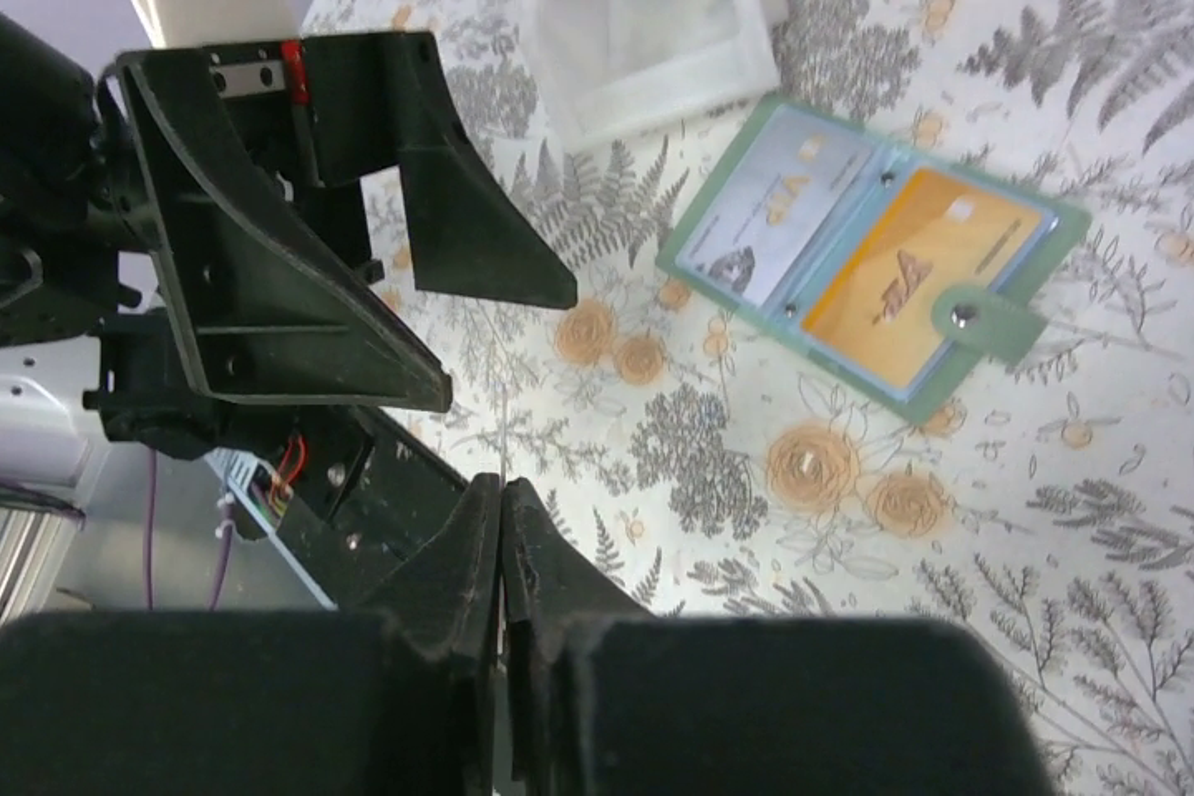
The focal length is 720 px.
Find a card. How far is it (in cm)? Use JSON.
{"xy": [952, 231], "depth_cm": 29.9}
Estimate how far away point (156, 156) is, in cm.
19.4
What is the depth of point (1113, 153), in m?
0.279
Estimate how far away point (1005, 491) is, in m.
0.280
